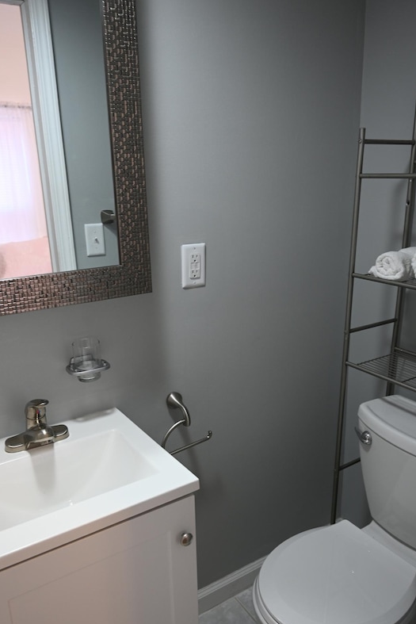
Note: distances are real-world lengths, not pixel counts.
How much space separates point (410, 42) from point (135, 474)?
1.51 meters

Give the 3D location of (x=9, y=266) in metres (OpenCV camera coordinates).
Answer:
(-0.45, -0.10, 1.12)

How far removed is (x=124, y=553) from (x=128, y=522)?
0.07m

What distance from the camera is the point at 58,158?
118 cm

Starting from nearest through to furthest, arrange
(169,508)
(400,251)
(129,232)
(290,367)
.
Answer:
(169,508) → (129,232) → (400,251) → (290,367)

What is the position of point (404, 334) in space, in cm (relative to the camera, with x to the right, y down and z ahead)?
(68, 8, 175)

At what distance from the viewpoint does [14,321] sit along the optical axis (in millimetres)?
1207

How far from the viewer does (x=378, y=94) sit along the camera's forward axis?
1.70 meters

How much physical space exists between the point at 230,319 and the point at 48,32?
91cm

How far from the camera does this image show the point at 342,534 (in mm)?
1484

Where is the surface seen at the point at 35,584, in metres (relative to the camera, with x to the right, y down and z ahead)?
(-0.32, 0.50, 0.89)

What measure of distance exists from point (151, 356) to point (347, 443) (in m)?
1.01

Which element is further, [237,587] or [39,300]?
[237,587]

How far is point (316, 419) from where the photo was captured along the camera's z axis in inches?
75.7

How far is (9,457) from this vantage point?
3.78 feet

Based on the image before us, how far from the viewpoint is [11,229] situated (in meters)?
1.13

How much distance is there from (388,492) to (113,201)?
45.7 inches

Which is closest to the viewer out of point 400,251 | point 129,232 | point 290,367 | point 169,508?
point 169,508

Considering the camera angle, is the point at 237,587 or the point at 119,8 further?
the point at 237,587

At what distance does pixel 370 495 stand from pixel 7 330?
3.97 ft

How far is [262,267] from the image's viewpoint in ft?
5.36

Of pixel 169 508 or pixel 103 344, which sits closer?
pixel 169 508

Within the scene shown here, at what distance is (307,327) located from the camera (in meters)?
1.80
